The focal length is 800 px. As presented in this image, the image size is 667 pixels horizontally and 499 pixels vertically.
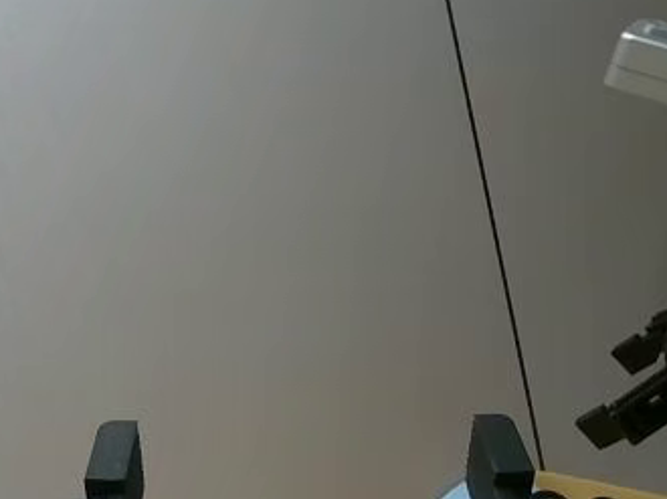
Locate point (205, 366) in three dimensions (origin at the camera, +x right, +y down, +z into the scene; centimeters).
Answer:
(-7.9, 7.3, 48.5)

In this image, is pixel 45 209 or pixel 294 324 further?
pixel 294 324

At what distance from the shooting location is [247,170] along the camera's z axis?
508 millimetres

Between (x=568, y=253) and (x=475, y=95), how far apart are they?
0.156 metres

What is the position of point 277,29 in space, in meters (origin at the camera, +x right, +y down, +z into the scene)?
(-0.037, -0.143, 0.525)

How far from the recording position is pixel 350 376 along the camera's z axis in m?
0.545

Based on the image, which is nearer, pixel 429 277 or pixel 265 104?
pixel 265 104

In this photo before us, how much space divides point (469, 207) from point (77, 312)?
0.308m

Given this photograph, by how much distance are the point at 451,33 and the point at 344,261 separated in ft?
0.650

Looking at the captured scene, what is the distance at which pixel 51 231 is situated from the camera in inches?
17.18

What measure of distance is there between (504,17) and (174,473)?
16.73 inches

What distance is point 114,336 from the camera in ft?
1.489

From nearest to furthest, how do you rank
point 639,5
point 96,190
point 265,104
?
point 96,190, point 265,104, point 639,5

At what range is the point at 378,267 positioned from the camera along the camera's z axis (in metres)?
0.563

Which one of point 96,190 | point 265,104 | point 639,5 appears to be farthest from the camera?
point 639,5

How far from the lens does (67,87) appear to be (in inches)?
17.55

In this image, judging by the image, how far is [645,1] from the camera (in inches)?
29.03

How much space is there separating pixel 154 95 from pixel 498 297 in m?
0.307

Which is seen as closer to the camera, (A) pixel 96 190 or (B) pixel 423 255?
(A) pixel 96 190

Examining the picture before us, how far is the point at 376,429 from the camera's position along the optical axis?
55.6cm

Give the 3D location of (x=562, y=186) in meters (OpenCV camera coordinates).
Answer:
(0.187, -0.051, 0.670)

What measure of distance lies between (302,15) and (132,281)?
0.696 ft

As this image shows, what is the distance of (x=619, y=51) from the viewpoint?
1.171ft
